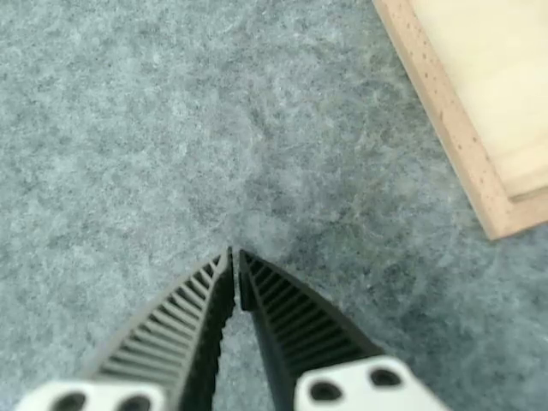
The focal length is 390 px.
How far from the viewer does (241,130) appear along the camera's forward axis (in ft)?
0.481

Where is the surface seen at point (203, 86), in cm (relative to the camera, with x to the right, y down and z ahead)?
(-2.4, -4.4, 15.1)

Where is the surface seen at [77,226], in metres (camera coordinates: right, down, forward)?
(-0.070, 0.010, 0.146)

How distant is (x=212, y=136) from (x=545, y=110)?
117mm

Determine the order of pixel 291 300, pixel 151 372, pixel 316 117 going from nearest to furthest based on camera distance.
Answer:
pixel 151 372
pixel 291 300
pixel 316 117

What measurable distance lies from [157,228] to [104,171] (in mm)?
31

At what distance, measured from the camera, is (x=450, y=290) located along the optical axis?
129mm

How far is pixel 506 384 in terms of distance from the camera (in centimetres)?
12.1

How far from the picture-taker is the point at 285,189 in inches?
5.54

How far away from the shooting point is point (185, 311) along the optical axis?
99 mm

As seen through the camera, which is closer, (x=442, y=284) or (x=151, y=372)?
(x=151, y=372)

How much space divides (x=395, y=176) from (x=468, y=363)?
0.211ft

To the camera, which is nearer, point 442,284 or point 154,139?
point 442,284

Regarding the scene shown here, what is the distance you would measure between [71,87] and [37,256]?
68 mm

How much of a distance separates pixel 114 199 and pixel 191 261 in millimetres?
38

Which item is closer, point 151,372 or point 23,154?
point 151,372

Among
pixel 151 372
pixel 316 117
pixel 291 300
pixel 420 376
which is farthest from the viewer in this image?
pixel 316 117

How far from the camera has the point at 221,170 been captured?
14.4cm

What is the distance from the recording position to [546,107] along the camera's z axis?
134mm

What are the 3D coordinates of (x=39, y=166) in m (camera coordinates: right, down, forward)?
(-0.087, -0.013, 0.152)

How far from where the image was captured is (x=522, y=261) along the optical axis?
12.8cm

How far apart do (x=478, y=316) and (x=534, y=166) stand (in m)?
0.054

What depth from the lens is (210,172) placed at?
0.145 metres
